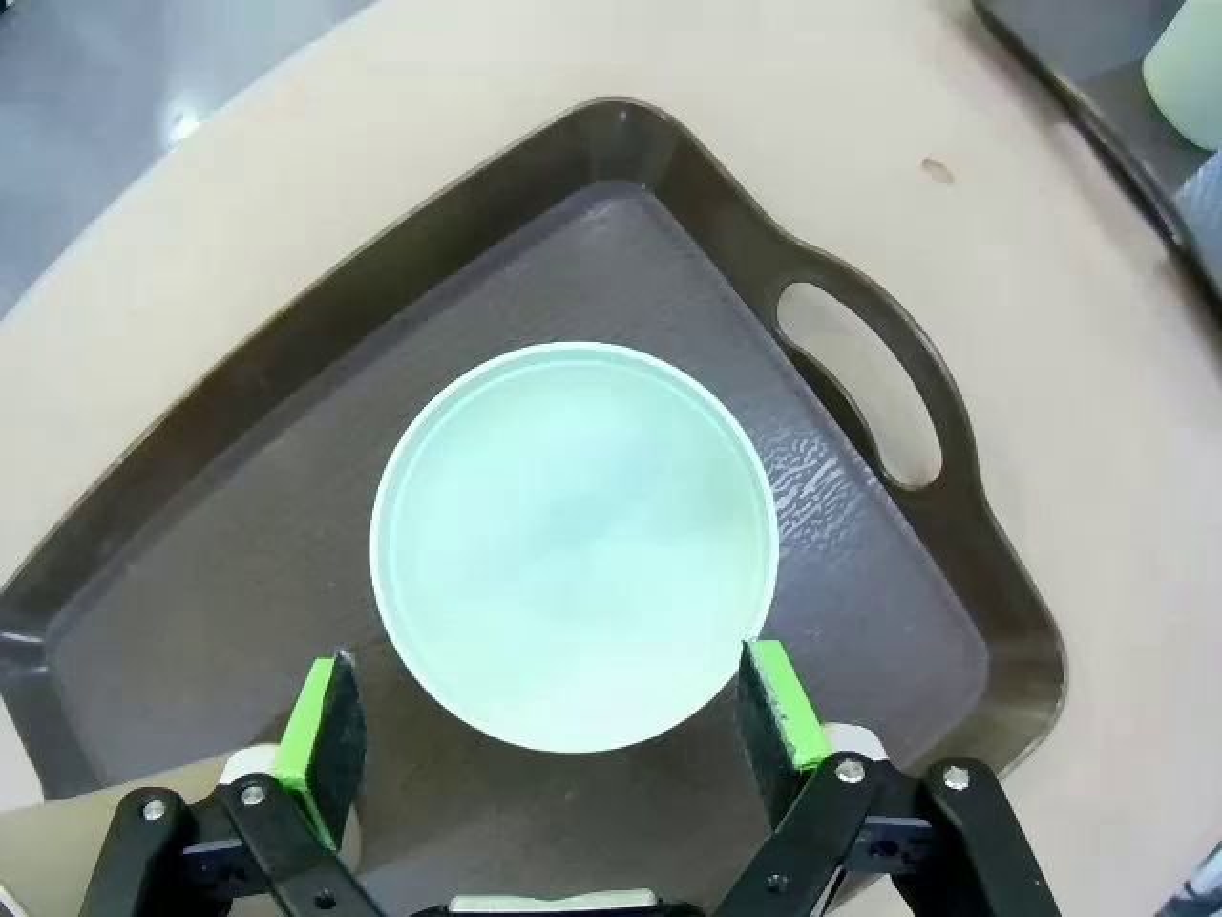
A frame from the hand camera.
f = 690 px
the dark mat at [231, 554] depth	9.9 inches
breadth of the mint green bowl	4.5 inches
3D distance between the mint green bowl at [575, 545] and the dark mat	5.9 inches
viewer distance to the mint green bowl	7.7 inches
